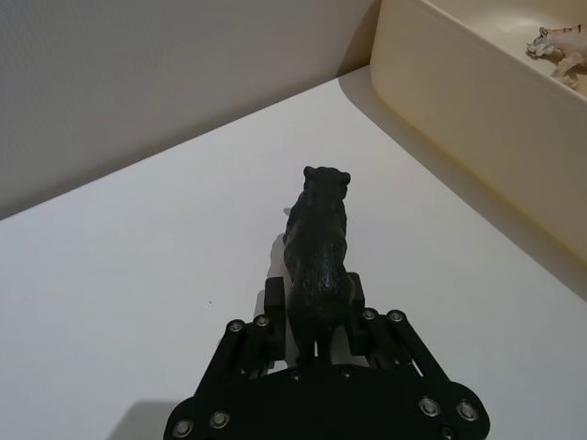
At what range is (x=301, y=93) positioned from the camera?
0.255m

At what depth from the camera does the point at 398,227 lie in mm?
203

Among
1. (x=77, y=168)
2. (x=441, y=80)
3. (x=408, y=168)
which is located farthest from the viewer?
(x=408, y=168)

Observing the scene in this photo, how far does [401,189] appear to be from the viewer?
21.9 cm

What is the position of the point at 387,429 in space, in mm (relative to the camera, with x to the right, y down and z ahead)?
(25, 56, 99)

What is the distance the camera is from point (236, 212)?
191 mm

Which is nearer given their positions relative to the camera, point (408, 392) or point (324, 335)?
point (408, 392)

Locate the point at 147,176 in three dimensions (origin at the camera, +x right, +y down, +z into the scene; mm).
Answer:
(-76, -23, 192)

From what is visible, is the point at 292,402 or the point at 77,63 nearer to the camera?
the point at 292,402

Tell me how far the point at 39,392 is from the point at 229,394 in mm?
73

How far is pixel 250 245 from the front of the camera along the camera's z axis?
182 millimetres

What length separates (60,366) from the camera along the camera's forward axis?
5.29 inches

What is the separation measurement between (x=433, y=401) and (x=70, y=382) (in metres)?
0.123

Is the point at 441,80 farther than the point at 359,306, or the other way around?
the point at 441,80

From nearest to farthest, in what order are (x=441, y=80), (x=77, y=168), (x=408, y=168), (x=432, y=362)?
(x=432, y=362)
(x=77, y=168)
(x=441, y=80)
(x=408, y=168)

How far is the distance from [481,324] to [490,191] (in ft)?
0.280

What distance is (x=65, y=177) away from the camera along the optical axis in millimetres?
174

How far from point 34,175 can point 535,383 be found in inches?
9.53

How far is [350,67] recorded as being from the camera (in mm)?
280

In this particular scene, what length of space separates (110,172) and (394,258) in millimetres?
155

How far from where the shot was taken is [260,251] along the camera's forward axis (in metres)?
0.182

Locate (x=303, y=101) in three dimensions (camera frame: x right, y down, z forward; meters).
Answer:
(0.007, -0.081, 0.249)

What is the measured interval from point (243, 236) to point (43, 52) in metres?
0.109
